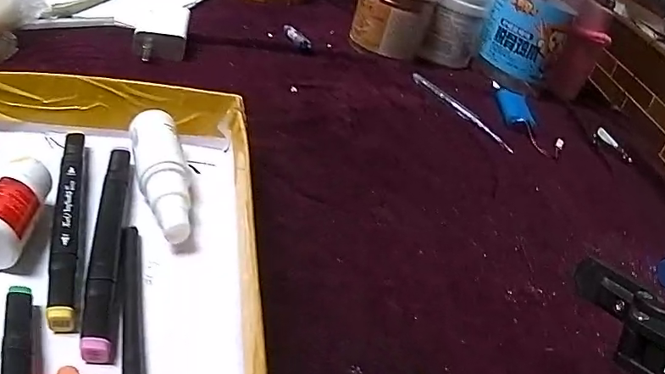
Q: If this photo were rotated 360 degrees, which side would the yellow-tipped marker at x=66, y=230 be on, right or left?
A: left
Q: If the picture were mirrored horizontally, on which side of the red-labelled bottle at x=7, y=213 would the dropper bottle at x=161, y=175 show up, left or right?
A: left
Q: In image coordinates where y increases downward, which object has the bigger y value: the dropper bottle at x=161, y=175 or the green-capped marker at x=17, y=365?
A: the green-capped marker
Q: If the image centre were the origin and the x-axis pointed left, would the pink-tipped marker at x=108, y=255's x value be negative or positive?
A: positive
